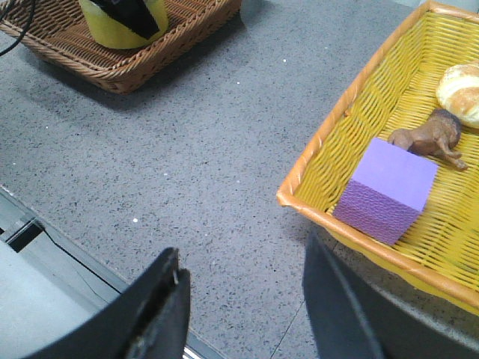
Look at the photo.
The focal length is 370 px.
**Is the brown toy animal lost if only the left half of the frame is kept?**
yes

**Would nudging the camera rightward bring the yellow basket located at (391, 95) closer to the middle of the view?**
yes

